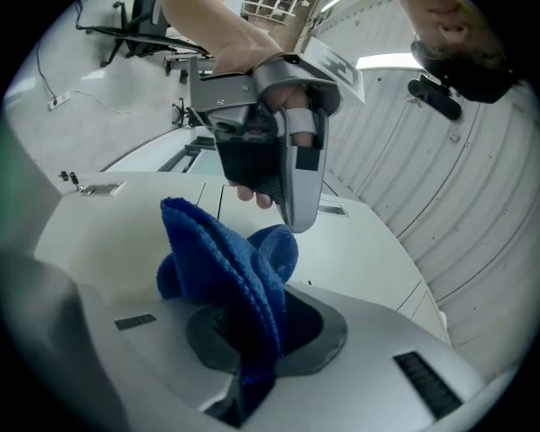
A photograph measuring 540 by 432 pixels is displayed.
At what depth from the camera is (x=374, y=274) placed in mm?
159

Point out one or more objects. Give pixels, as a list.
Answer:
- cloth (224, 261)

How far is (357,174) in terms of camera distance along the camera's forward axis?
4.703ft

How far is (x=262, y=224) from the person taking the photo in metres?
0.172

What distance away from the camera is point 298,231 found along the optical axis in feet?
0.380

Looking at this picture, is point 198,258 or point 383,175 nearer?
point 198,258

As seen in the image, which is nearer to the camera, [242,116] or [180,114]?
[242,116]

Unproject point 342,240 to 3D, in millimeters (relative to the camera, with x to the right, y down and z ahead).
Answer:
(120, 42, 197)

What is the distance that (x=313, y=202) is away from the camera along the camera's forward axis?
0.332ft

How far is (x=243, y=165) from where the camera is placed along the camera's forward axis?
0.119 meters

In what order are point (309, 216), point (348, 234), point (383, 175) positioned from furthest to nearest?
1. point (383, 175)
2. point (348, 234)
3. point (309, 216)

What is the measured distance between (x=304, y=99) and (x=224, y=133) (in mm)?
78

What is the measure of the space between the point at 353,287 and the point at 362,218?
21.3 cm

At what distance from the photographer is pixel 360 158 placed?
1.365 m

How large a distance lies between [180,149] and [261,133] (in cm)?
278.0

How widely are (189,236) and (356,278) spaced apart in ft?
0.650

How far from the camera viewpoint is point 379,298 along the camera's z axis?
0.128 meters

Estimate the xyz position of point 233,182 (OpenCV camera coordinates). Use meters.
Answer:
(-0.039, -0.035, 0.128)
